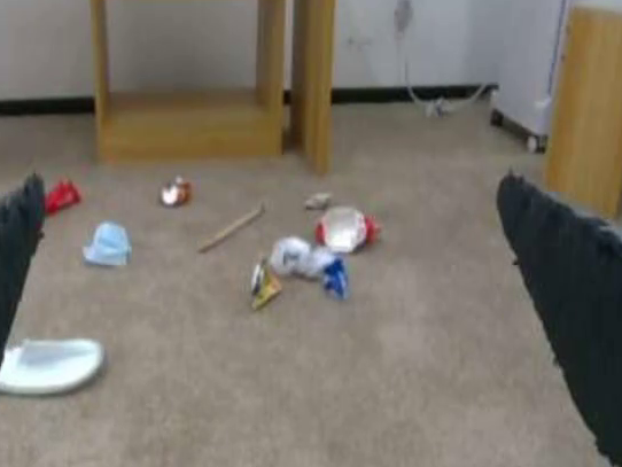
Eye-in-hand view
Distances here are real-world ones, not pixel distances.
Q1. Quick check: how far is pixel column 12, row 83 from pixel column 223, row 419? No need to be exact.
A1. 5 ft

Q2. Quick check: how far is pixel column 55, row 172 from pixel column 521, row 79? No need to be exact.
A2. 5 ft

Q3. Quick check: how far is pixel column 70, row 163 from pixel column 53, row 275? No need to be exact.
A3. 2 ft

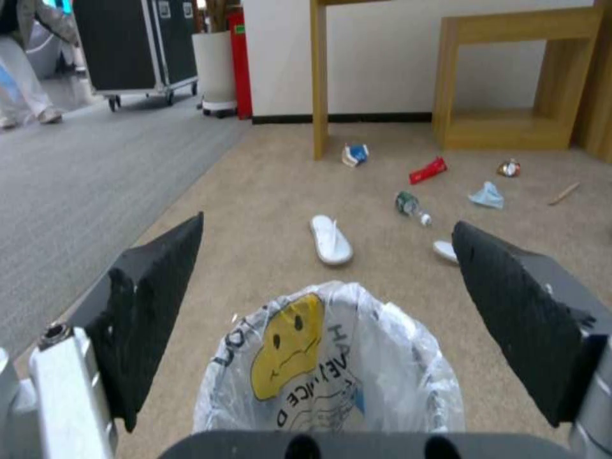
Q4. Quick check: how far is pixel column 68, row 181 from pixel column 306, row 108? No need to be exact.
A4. 5 ft

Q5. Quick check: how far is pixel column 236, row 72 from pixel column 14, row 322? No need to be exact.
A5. 6 ft

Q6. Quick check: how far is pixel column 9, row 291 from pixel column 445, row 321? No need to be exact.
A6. 4 ft

